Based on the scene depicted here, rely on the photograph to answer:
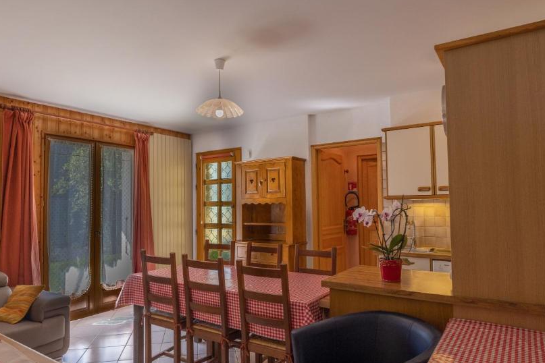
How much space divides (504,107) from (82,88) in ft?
11.7

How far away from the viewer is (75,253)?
14.1 ft

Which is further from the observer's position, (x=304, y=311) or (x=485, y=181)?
(x=304, y=311)

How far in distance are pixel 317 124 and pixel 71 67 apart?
295 cm

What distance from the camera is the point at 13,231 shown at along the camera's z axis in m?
3.66

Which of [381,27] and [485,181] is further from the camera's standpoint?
[381,27]

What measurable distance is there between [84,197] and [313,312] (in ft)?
11.4

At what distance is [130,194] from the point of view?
500cm

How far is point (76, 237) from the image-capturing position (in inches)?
170

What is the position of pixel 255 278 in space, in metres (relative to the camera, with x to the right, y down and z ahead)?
(-0.14, 0.76, 2.86)

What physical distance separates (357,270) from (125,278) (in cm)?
368

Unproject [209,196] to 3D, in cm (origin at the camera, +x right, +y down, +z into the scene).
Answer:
(-100, 24, 572)

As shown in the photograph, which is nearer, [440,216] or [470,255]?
[470,255]

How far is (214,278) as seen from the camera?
9.72 feet

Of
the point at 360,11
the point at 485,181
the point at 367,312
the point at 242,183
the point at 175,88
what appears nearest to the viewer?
the point at 485,181

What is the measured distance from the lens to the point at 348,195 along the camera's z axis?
5.90 m

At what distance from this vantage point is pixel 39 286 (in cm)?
325

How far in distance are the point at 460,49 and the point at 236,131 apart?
4.14 meters

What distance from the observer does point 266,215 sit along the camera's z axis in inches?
208

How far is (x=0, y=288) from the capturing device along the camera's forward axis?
3312mm

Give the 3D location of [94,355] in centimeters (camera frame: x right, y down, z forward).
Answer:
(-161, 158, 321)

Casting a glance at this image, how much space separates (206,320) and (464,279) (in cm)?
172

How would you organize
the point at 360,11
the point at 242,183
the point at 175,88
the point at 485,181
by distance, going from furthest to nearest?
the point at 242,183 > the point at 175,88 > the point at 360,11 > the point at 485,181
